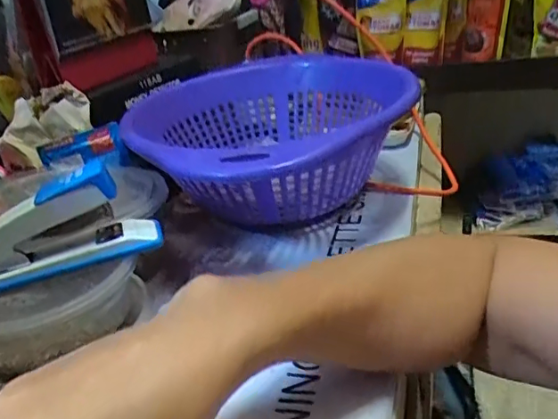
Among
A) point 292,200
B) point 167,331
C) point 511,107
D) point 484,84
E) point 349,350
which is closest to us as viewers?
point 167,331

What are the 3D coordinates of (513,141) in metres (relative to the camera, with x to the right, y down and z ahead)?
(0.474, -0.137, 1.082)

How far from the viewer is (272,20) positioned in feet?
2.868

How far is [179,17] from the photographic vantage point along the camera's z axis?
748 mm

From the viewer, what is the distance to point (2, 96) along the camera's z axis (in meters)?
0.516

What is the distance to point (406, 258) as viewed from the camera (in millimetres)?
291

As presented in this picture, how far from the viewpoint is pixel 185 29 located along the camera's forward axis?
72.7cm

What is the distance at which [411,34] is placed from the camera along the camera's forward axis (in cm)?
81.4

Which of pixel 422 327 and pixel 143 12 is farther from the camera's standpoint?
pixel 143 12

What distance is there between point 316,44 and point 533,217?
1.637 ft

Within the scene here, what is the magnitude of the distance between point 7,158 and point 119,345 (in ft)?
1.214

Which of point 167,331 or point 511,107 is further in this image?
point 511,107

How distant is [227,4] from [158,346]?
0.594 m

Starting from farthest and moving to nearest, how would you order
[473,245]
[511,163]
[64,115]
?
1. [511,163]
2. [64,115]
3. [473,245]

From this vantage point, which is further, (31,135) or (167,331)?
(31,135)

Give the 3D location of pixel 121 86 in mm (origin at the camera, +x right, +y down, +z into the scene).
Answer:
(-160, -125, 545)

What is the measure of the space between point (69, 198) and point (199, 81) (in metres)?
0.294

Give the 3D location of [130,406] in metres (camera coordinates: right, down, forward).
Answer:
(-0.050, 0.067, 0.182)

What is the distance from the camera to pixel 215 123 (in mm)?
589

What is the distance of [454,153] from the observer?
1085 millimetres

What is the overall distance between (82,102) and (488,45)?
587 millimetres

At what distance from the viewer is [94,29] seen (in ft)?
1.709

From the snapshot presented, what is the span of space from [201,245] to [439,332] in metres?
0.246
